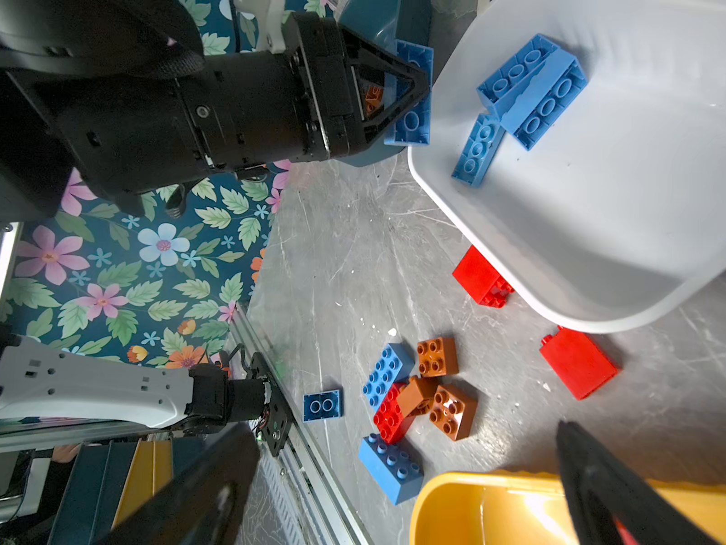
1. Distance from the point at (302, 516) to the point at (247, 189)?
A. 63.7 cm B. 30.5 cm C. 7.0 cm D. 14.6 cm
A
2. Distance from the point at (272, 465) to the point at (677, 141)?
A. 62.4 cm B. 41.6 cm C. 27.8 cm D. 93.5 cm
A
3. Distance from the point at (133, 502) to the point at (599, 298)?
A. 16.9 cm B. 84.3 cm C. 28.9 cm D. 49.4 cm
B
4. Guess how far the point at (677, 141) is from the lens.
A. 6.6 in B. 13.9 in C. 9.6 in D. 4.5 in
A
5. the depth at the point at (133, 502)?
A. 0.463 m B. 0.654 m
B
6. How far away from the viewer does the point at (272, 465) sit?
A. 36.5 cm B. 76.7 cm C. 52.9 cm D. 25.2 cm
C
